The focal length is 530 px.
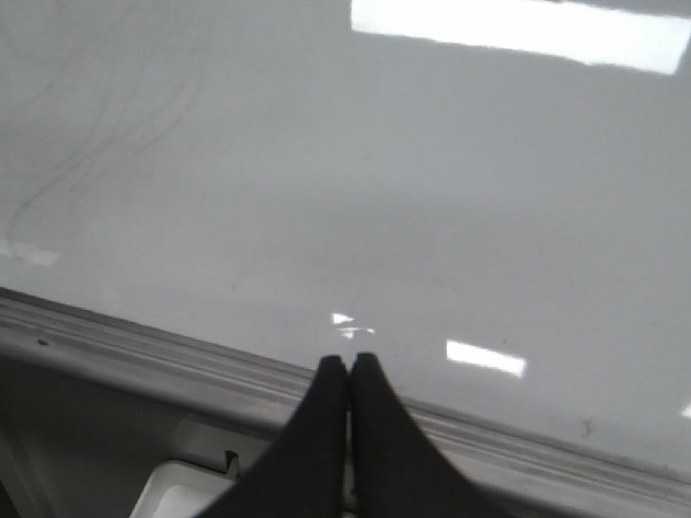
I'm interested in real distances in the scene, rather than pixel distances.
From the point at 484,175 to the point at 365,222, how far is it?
0.039 m

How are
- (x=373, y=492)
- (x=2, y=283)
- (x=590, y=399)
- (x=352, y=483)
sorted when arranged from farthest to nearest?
(x=2, y=283), (x=590, y=399), (x=352, y=483), (x=373, y=492)

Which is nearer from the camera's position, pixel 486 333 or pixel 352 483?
pixel 352 483

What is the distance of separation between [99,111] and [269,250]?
75 mm

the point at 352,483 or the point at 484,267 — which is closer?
the point at 352,483

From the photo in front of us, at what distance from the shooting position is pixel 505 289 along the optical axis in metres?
0.160

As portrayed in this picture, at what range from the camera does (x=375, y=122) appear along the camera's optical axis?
168mm

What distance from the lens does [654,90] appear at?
157 mm

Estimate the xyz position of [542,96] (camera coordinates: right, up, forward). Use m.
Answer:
(0.060, 0.049, 0.161)

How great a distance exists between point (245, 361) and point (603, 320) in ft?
0.352

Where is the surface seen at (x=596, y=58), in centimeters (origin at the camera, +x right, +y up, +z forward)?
(7.5, 6.0, 16.0)

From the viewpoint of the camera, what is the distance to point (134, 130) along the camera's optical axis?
177mm

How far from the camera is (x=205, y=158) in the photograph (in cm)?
17.4

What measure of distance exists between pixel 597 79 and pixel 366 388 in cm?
12.3

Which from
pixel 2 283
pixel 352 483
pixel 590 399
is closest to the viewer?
pixel 352 483

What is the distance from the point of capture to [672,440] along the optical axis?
0.151 metres

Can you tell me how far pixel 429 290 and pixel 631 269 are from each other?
0.189ft

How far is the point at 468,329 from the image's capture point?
0.161 meters

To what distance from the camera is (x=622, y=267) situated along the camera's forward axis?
15.6 centimetres

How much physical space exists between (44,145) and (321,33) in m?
0.099

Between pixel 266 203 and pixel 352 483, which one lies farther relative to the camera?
pixel 266 203

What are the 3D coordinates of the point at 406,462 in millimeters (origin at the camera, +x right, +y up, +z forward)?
(8, -28, 74)

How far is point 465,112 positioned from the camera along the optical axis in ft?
0.539
